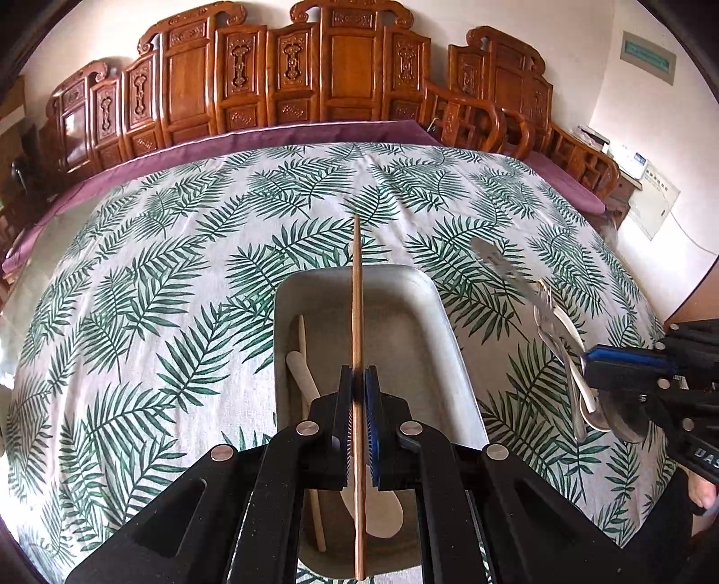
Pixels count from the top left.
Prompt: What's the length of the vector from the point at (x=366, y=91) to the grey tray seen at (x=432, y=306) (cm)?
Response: 113.9

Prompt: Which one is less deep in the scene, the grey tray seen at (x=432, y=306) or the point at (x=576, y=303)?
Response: grey tray seen at (x=432, y=306)

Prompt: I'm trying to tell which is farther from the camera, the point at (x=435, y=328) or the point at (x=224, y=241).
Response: point at (x=224, y=241)

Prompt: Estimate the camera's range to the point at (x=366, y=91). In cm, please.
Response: 90.8

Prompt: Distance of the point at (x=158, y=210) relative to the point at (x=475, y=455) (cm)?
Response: 49.6

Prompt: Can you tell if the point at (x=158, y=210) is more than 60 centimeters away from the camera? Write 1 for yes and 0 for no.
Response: 0

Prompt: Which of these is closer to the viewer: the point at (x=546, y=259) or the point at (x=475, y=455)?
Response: point at (x=475, y=455)

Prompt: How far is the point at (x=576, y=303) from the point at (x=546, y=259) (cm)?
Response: 8.2

